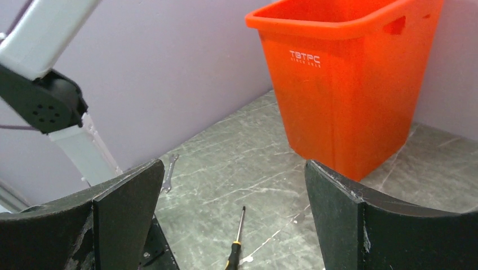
The bin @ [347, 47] lies roughly 30.0 centimetres from the fingertips.
